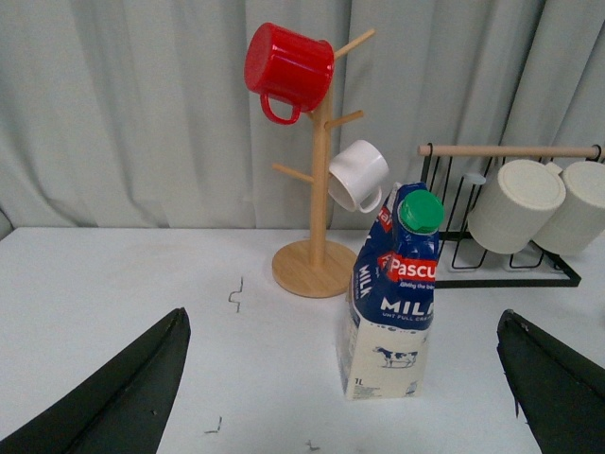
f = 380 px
Say which is nearer to the lens: the spot at pixel (336, 31) or the spot at pixel (304, 375). spot at pixel (304, 375)
What distance separates the spot at pixel (427, 273) from the spot at pixel (304, 375)? Answer in mm. 188
Estimate depth: the spot at pixel (271, 137). Answer in mm. 516
Using depth, how far is the spot at pixel (336, 31) from the spot at pixel (271, 137)? Answer in mm. 153
I want the depth gap: how far behind the spot at pixel (438, 203) is the spot at pixel (498, 283)? Answer in mm. 247
how much further back is the spot at pixel (425, 138) compared to the spot at pixel (427, 273)
Answer in mm. 271
distance from the spot at pixel (425, 138) to the spot at pixel (498, 283)? Answer in mm. 226
